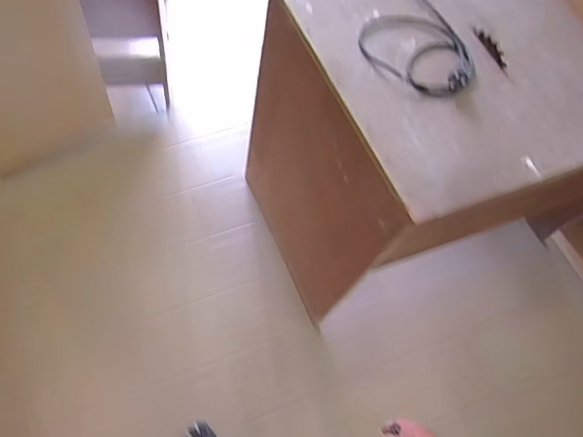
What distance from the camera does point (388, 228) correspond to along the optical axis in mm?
817

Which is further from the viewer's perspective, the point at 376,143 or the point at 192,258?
the point at 192,258

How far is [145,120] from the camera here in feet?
5.395

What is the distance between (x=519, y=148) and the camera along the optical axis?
32.97 inches

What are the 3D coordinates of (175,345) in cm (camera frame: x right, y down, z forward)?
(-36.3, 39.8, 130.9)

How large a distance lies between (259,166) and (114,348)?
713 millimetres

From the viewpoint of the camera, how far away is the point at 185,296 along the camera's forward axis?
4.455ft

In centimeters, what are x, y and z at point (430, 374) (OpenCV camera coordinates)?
(62.5, 71.6, 204.3)

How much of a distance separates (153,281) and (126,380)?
31.1cm

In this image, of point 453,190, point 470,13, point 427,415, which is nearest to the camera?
point 453,190

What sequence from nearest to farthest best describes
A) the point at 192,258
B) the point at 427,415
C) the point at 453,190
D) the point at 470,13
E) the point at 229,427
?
the point at 453,190 < the point at 470,13 < the point at 229,427 < the point at 192,258 < the point at 427,415

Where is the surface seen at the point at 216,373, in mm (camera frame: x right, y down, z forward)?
(-231, 478, 1304)

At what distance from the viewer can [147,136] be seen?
1.662 metres

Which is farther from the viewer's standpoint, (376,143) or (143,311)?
(143,311)

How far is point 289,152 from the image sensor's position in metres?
1.152

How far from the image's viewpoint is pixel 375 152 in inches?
31.11

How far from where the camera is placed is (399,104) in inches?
33.07

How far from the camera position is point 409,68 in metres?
0.885

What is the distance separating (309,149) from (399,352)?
1412 mm

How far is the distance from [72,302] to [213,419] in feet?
1.848

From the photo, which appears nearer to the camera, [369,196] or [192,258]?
[369,196]

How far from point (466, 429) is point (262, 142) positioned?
1586 millimetres

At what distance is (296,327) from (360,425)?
333 mm
